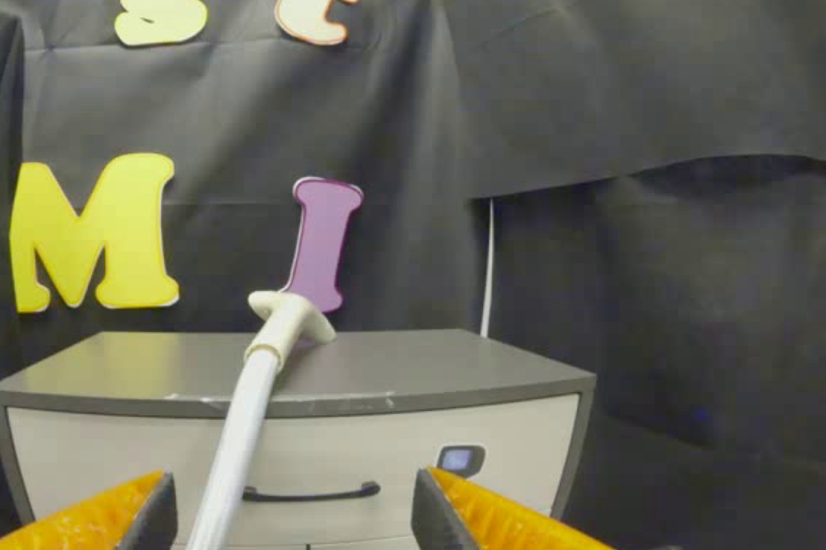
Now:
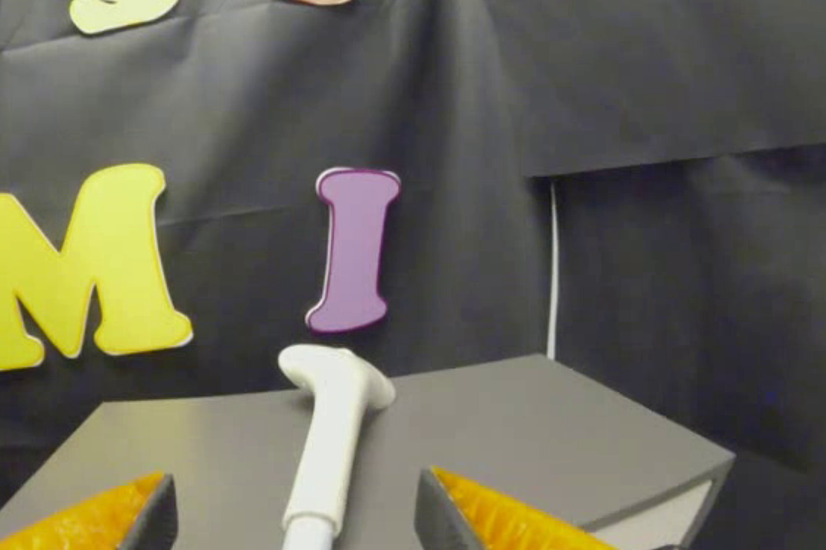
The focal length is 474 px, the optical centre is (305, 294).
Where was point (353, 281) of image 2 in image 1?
[316, 271]
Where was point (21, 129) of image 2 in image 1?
[62, 115]
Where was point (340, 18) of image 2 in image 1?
[331, 56]
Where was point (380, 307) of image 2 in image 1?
[336, 298]
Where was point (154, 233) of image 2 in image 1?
[159, 211]
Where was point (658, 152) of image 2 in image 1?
[572, 174]
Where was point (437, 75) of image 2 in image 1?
[405, 109]
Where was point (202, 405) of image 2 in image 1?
[180, 338]
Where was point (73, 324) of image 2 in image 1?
[80, 278]
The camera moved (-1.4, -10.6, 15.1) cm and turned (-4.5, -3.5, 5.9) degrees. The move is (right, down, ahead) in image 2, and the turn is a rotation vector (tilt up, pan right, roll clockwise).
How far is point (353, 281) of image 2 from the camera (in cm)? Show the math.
Match in image 1: (316, 271)
Lens distortion: small
Without the rotation = (316, 271) rotated by (4.5, 3.5, -5.9) degrees = (341, 231)
Shift in y = 231 - 281 = -50 px
Pixels from centre = 231 - 294 = -63 px
Depth = (focal length * move down - pixels from centre * move ahead) / shift = (474 * (-10.6) - (-63) * 15.1) / (-50) = (-5024.4 - (-951.3)) / (-50) = -4073.1 / (-50) = 81.5 cm
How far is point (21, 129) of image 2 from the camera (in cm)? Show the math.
Match in image 1: (62, 115)
Lens distortion: too large to triangulate
Depth ~ 58.4 cm
